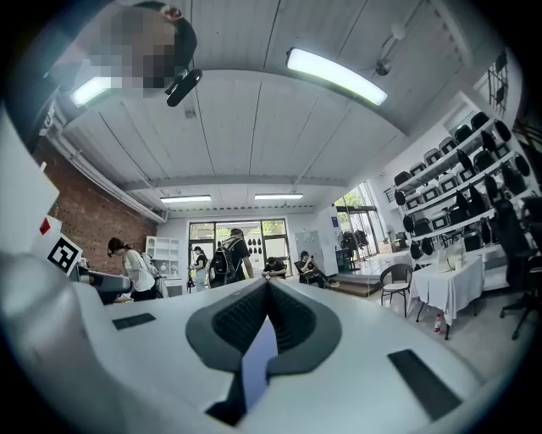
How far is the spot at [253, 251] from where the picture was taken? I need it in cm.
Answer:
441.6 cm
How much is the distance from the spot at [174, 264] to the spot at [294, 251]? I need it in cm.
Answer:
382.7 cm
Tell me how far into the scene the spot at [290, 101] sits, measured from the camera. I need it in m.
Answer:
1.310 m
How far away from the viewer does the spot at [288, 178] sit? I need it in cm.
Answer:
298.8 cm
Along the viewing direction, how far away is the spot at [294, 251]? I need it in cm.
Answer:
412.0 cm
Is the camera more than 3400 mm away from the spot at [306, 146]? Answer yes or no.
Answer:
no
